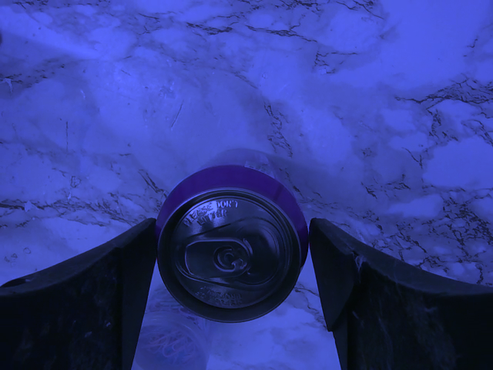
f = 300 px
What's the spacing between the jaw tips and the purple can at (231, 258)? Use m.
0.036 m
